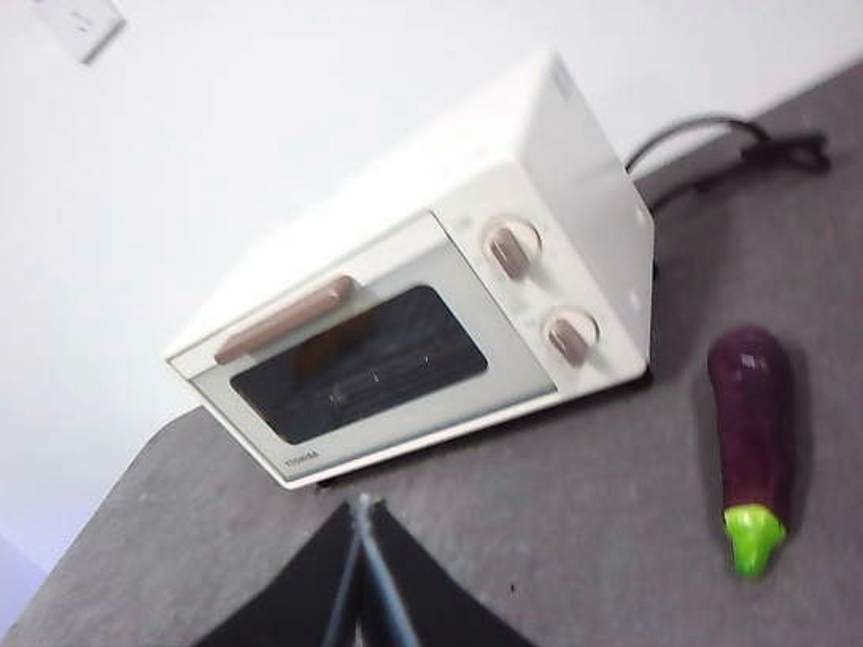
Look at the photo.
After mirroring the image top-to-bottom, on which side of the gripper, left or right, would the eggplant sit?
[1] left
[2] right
[2] right
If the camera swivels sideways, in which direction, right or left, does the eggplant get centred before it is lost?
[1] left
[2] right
[2] right
